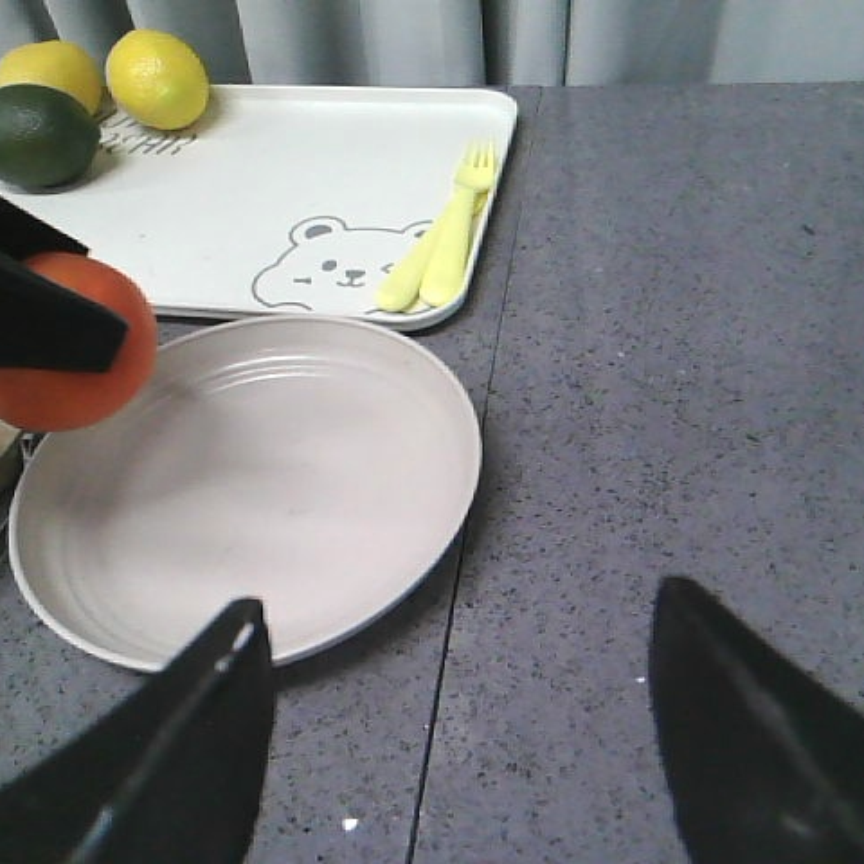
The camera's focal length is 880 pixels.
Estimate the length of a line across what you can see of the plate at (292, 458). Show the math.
Actual size: about 19.0 cm
Opposite edges: (67, 639), (433, 357)
Apparent size = sqrt((433 - 67)^2 + (639 - 357)^2) = 462 px
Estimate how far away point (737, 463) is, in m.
0.380
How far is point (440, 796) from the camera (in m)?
0.291
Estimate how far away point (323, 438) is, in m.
0.413
